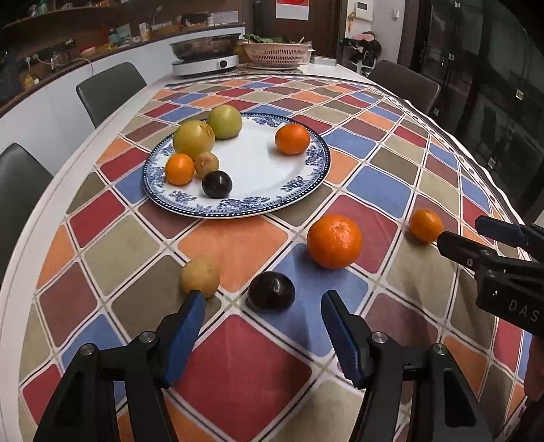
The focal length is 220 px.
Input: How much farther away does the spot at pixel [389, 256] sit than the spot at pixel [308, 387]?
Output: around 6.4 cm
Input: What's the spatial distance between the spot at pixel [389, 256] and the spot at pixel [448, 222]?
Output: around 11.3 cm
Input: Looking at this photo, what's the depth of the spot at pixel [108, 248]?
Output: around 16.5 cm
